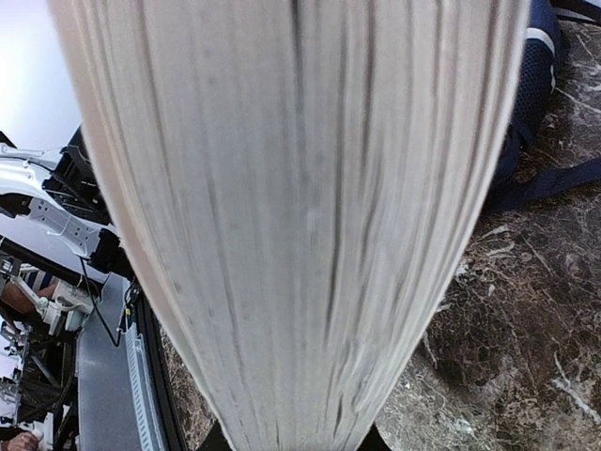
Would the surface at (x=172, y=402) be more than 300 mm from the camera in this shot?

Yes.

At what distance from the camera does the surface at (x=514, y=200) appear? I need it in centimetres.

About 21.2 cm from the camera.

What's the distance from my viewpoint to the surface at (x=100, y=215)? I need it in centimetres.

Depth: 29.1 cm.

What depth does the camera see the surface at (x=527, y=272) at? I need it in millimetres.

I'd estimate 189 mm.

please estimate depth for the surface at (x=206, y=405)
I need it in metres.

Somewhere near 0.350 m.

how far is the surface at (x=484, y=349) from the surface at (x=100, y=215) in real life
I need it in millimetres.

Roughly 362 mm in a straight line.

